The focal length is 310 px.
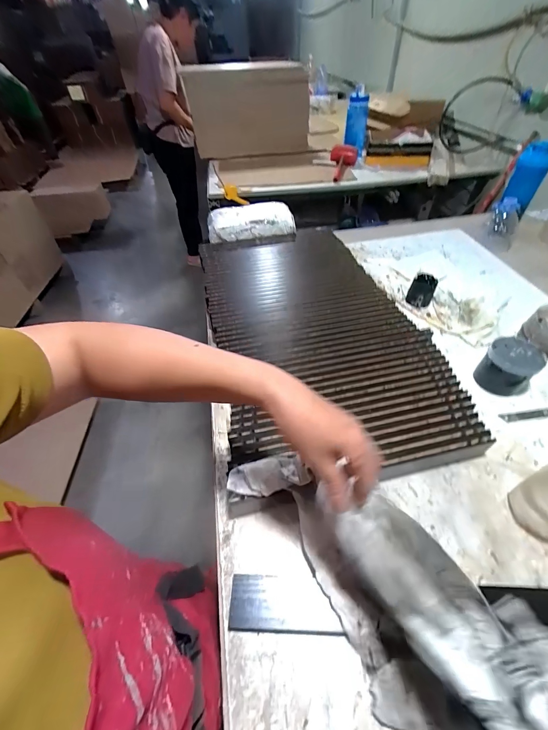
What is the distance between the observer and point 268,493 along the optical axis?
394 mm

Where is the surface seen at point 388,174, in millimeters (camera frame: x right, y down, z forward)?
(622, -1031, 1656)

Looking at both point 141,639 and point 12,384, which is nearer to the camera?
point 141,639

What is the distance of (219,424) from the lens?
1.760 feet

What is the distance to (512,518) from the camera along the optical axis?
43.1 cm

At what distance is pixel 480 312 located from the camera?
2.334ft

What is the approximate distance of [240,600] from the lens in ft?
1.185

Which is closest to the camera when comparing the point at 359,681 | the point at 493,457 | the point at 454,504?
the point at 359,681

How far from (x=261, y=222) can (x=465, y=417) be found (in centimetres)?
74.6

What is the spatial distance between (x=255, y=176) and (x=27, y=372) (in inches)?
65.29

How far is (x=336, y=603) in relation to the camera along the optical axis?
13.84 inches

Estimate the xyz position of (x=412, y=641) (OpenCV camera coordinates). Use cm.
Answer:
(11.9, 23.7, 26.2)

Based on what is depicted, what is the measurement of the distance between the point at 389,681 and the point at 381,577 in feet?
0.429

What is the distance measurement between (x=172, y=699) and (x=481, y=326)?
77.6 cm

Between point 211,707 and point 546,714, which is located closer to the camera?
point 546,714

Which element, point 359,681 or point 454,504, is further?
point 454,504

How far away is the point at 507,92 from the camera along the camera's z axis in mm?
1257

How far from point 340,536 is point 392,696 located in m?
0.167

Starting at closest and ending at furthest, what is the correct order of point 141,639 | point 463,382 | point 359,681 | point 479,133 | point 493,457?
point 141,639 → point 359,681 → point 493,457 → point 463,382 → point 479,133

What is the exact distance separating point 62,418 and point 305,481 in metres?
1.293

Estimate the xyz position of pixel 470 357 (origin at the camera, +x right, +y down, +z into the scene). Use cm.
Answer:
(40.6, -1.6, 63.3)

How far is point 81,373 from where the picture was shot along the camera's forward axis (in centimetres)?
27.6

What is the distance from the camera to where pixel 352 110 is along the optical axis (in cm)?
169.4
